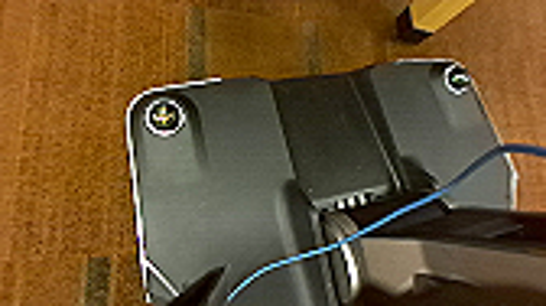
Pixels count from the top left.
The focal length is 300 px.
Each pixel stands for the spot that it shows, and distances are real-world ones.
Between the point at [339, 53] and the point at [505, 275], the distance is 76 centimeters.
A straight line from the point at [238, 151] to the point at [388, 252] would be 24 centimeters long.
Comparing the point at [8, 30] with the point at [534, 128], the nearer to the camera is the point at [8, 30].
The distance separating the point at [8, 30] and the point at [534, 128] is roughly 154 centimeters.
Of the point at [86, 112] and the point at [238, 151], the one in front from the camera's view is the point at [238, 151].
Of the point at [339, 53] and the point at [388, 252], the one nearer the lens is the point at [388, 252].
